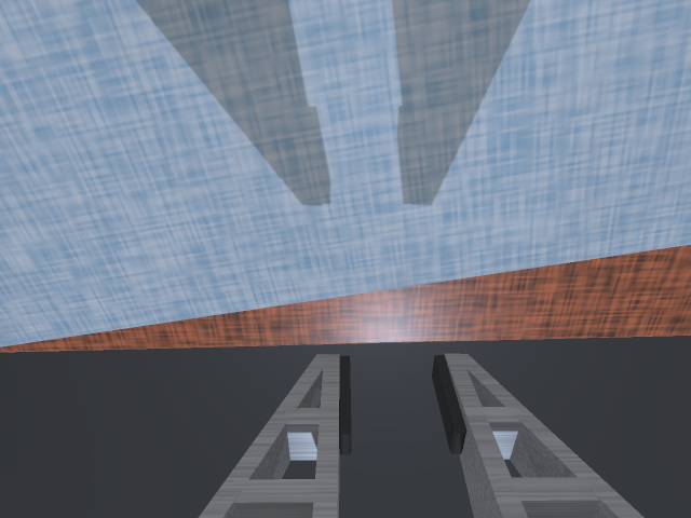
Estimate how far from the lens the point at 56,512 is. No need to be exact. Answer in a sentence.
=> From the lens, the point at 56,512 is about 1196 millimeters away.
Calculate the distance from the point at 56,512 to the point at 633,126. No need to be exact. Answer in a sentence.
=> The distance separating the point at 56,512 and the point at 633,126 is roughly 1609 millimeters.
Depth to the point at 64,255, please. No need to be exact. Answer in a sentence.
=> Along the camera's viewing axis, the point at 64,255 is 115 millimeters out.
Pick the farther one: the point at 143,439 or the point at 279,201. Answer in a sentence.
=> Comparing the point at 279,201 and the point at 143,439, the more distant object is the point at 143,439.
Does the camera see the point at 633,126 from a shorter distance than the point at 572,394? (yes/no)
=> yes
